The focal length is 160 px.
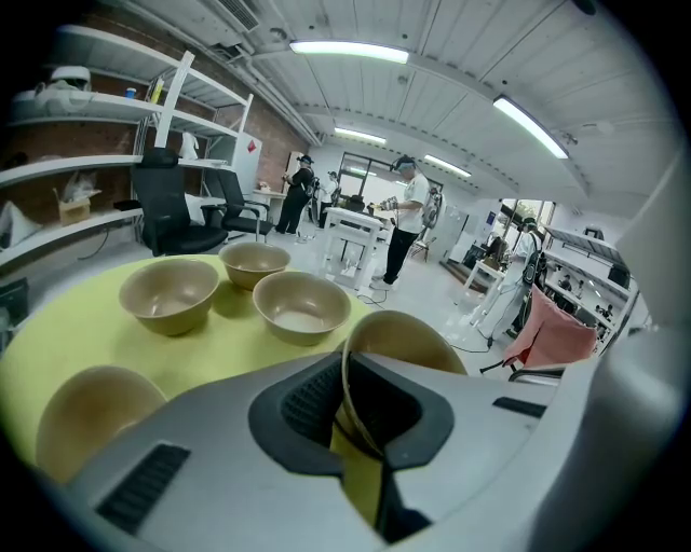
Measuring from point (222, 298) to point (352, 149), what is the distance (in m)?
5.75

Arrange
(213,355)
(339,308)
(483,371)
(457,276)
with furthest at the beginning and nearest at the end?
(457,276) → (483,371) → (339,308) → (213,355)

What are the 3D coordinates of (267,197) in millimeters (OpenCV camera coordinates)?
(-1460, -1422, 2831)

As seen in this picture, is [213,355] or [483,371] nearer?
[213,355]

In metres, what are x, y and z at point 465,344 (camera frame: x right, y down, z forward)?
(1.376, 0.821, 1.507)

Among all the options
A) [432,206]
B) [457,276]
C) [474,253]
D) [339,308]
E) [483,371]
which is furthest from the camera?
[474,253]

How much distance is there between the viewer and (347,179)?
15.890ft

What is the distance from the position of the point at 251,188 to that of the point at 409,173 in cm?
229.0

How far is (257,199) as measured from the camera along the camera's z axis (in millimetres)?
2630

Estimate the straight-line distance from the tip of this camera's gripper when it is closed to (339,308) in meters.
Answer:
0.11

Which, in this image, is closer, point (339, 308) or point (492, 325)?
point (339, 308)

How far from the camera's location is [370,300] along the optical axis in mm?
1828

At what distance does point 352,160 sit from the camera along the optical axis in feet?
15.05

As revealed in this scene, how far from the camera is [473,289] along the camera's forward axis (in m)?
3.47

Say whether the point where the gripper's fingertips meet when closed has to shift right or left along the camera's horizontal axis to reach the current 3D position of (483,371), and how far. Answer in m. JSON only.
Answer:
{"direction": "right", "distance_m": 1.288}

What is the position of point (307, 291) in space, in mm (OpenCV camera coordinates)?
(-54, 30, 242)

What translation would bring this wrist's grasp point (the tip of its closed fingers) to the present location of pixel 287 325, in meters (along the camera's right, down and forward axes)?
(-0.081, 0.017, 0.094)

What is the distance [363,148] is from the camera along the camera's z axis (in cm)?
437.7

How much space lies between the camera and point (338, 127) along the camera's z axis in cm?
314.4

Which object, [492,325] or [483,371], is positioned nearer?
[483,371]

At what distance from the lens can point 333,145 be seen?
4420 mm

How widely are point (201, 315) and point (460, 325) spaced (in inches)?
98.68

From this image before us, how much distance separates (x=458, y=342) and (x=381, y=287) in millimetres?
1141

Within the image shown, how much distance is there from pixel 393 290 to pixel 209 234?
7.140ft

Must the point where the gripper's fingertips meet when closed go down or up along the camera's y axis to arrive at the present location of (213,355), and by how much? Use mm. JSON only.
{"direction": "down", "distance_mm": 34}

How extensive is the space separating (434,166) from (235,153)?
5263 millimetres

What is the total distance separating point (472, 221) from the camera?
173.85 inches
